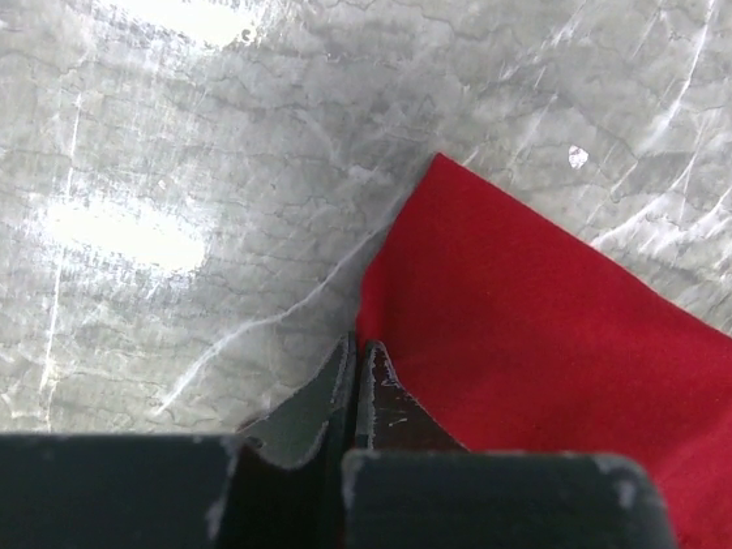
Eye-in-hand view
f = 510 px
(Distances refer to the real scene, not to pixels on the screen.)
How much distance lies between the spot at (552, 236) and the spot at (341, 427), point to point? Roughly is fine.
Approx. 4 inches

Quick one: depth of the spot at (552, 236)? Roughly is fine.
Approx. 6 inches

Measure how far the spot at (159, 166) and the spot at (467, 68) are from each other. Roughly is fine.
Approx. 4 inches

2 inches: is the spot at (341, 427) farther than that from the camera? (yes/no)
Yes

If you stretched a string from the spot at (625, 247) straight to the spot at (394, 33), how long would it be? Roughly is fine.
Approx. 4 inches

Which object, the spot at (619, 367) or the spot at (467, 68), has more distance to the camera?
The spot at (619, 367)

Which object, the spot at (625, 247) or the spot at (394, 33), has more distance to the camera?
The spot at (625, 247)

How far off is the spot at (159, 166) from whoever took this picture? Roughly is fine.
Approx. 6 inches

